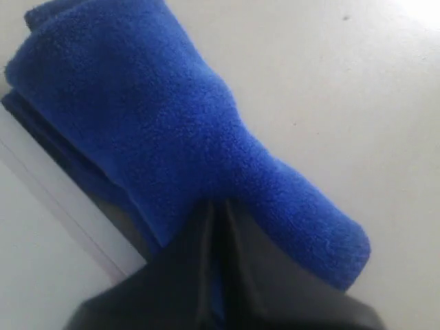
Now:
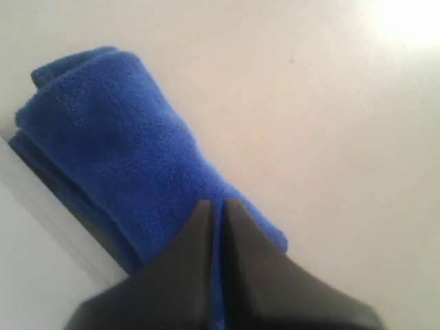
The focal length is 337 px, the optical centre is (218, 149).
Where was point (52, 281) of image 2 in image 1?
[56, 273]
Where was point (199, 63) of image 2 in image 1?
[236, 15]
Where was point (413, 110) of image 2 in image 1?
out of view
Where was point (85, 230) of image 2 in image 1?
[98, 211]
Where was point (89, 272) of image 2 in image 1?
[102, 263]
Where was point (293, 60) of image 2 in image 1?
[346, 17]
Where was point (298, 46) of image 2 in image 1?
[352, 1]
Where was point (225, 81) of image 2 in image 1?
[267, 38]
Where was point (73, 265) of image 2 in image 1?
[82, 253]
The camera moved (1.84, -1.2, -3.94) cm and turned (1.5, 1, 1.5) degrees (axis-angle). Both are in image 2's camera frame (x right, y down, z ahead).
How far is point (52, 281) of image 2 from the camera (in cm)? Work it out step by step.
Same point in image 1: (56, 273)
Lens distortion: small
Without the rotation = (56, 273) rotated by (-1.5, -1, -1.5) degrees = (50, 289)
Disparity in y = 289 - 281 = 8 px, too small to triangulate
Depth ≈ 17.8 cm
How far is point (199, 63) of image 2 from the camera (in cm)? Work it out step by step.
Same point in image 1: (236, 15)
Lens distortion: small
Without the rotation = (236, 15) rotated by (-1.5, -1, -1.5) degrees = (227, 25)
Disparity in y = 25 - 63 = -38 px
Pixels from centre = 25 - 149 = -124 px
Depth = (focal length * move down - pixels from centre * move ahead) / disparity = (337 * (-1.2) - (-124) * (-3.94)) / (-38) = (-404.4 - 488.56) / (-38) = -892.96 / (-38) = 23.5 cm
